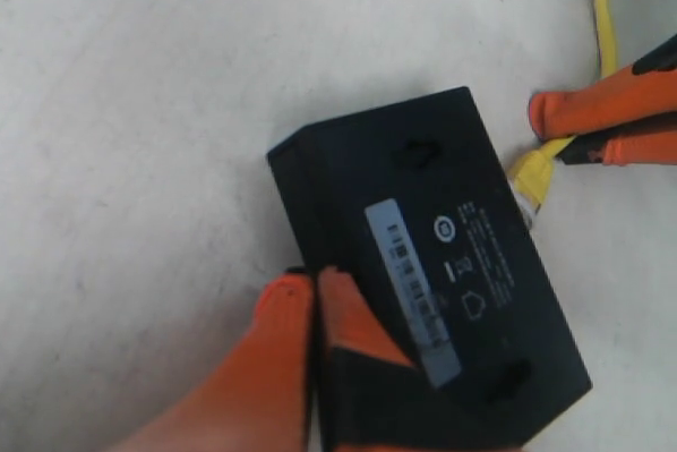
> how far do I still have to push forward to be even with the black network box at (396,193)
0.5in
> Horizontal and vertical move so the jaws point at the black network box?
0.7in to the right and 0.8in up
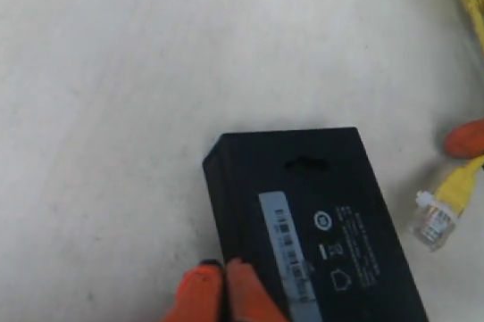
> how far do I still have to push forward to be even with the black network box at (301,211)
0.7in
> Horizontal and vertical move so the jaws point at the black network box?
0.9in to the right and 0.6in up
